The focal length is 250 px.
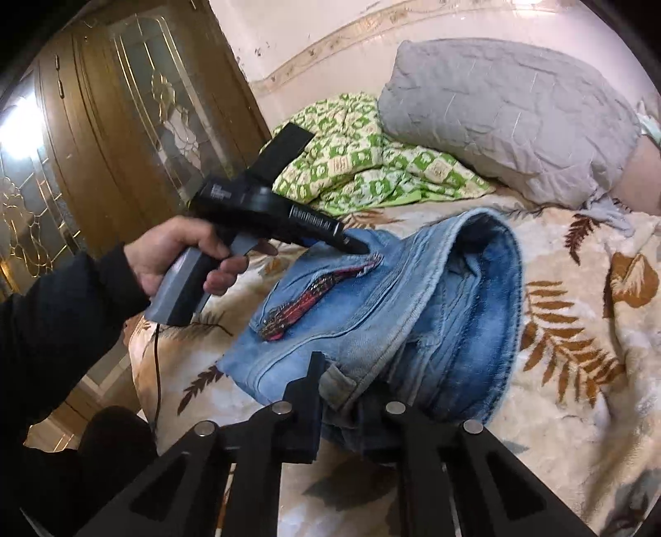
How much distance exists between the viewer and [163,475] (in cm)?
4.2

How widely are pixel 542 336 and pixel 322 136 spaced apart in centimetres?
62.3

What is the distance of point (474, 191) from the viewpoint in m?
0.385

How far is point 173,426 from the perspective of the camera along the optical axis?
8.20 inches

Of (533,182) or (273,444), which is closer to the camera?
(273,444)

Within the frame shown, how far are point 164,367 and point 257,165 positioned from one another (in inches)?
11.72

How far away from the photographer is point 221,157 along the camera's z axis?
98.6cm

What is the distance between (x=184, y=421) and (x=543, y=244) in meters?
0.465

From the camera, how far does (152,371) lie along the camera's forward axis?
0.296 metres

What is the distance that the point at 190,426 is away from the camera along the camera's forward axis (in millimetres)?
203

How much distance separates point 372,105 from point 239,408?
667 millimetres

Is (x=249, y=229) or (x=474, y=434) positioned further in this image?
(x=249, y=229)

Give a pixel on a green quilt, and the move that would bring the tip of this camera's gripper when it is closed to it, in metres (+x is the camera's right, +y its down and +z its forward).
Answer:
(363, 160), offset (0.059, -0.297, 0.335)

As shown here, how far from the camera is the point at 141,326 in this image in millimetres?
456

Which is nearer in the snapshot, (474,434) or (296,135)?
(474,434)

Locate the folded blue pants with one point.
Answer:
(371, 313)

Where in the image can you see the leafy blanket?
(579, 330)

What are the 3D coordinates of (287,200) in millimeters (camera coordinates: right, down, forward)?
(-33, -65, 174)

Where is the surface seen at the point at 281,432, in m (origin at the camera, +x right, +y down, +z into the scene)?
(-0.016, 0.044, 0.070)

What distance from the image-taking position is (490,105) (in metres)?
0.282
